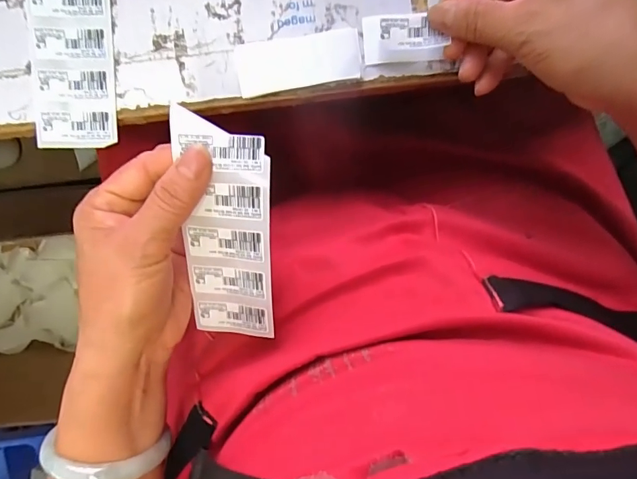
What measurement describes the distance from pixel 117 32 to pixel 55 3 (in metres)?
0.039

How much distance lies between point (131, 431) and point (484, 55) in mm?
306

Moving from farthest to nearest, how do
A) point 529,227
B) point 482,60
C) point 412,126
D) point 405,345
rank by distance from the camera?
point 412,126 > point 529,227 > point 482,60 > point 405,345

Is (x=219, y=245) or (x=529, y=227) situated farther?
(x=529, y=227)

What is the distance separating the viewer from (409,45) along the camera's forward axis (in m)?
0.272

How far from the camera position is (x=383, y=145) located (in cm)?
41.1

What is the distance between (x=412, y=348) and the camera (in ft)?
0.752

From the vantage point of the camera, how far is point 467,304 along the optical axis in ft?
0.799

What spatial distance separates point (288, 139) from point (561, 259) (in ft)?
0.854

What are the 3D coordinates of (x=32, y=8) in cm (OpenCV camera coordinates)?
(-18.0, -14.5, 26.9)

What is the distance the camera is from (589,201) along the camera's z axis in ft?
1.032

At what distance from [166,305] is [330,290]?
0.108 m

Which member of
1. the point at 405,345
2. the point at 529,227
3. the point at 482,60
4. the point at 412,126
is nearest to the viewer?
the point at 405,345

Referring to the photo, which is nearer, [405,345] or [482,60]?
[405,345]

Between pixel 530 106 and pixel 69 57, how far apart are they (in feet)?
1.132

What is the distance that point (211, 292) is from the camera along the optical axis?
26.0cm

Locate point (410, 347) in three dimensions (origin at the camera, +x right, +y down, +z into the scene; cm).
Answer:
(4.9, 5.8, 23.0)

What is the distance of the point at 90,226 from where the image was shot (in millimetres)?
224

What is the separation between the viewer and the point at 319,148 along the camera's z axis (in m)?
0.421

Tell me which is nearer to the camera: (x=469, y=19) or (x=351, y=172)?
(x=469, y=19)

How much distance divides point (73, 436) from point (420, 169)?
1.057 ft

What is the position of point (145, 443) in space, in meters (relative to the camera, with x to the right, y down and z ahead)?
(-0.101, 0.119, 0.251)

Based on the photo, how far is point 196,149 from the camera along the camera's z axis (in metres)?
0.217
